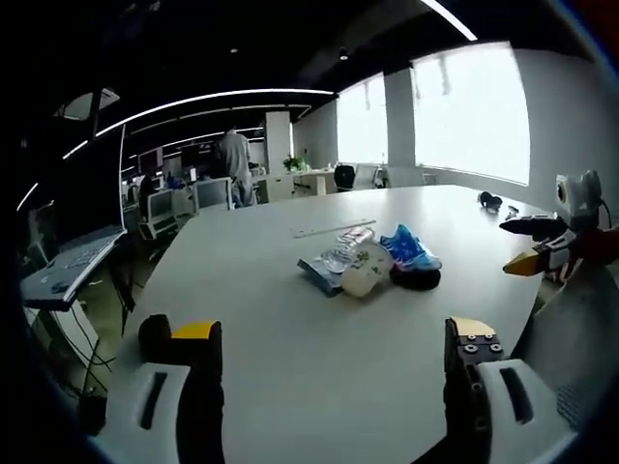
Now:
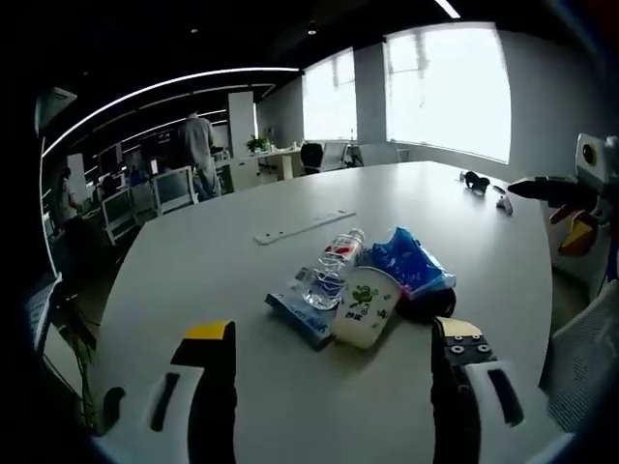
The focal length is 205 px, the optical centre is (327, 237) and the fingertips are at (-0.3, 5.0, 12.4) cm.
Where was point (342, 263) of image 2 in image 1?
[354, 242]
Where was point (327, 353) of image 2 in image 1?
[336, 299]
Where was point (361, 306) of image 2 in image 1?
[360, 262]
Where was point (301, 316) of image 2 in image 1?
[321, 274]
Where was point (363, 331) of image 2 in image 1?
[360, 278]
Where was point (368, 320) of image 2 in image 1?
[364, 270]
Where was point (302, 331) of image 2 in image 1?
[320, 284]
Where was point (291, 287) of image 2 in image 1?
[317, 260]
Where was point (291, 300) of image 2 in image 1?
[316, 266]
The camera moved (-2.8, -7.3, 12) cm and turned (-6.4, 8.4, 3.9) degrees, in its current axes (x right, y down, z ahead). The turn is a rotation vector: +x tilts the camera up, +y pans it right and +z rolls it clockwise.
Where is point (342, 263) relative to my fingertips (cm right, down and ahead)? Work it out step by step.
Same point in image 1: (354, 242)
Lens distortion: small
Without the rotation = (354, 242) rotated by (6.4, -8.4, -3.9) degrees = (323, 218)
Shift in y = 218 − 263 = -45 px
Pixels from centre = 218 − 237 = -19 px
Depth = (focal length × move down − pixels from centre × move ahead) / shift = (205 × (-7.3) − (-19) × 12) / (-45) = (-1496.5 − (-228)) / (-45) = -1268.5 / (-45) = 28.2 cm
Right of the camera = (x − centre x) × depth / focal length = (342 − 327) × 28.2 / 205 = 2.1 cm
Down from the camera = (y − centre y) × depth / focal length = (263 − 237) × 28.2 / 205 = 3.6 cm
Offset = (right, down, depth) − fingertips = (2.1, 3.6, 28.2) − (-0.3, 5.0, 12.4) = (2.4, -1.4, 15.8) cm
Would the fingertips close on that exact spot? no
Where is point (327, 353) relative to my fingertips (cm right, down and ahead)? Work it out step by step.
Same point in image 1: (336, 299)
Lens distortion: too large to triangulate
Depth ≈ 21.8 cm
Right of the camera ≈ 0.0 cm
Down from the camera ≈ 13.9 cm
Offset = (right, down, depth) − fingertips = (0.0, 13.9, 21.8) − (-0.3, 5.0, 12.4) = (0.3, 8.9, 9.4) cm
Would the fingertips close on that exact spot? no
